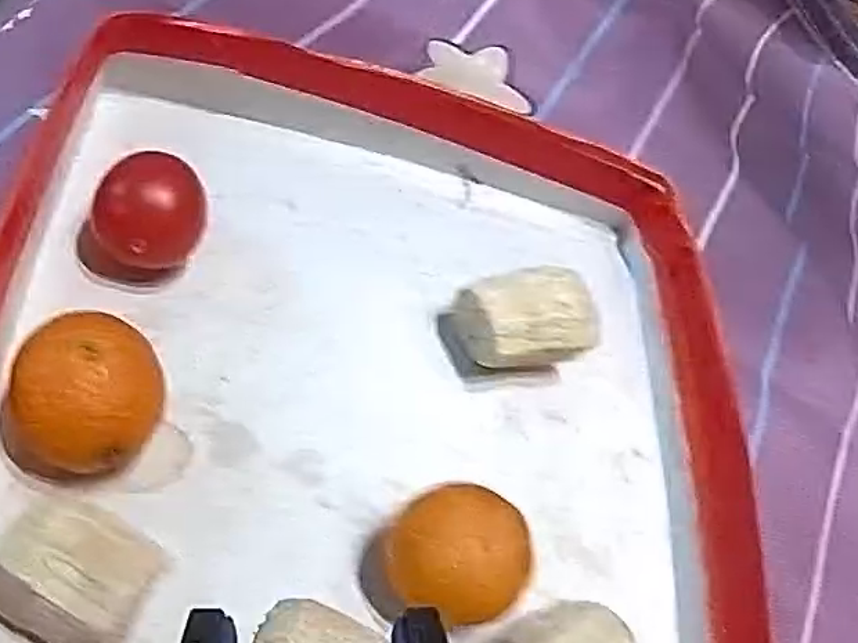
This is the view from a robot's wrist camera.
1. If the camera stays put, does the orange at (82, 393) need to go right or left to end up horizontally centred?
right
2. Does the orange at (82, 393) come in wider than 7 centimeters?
no
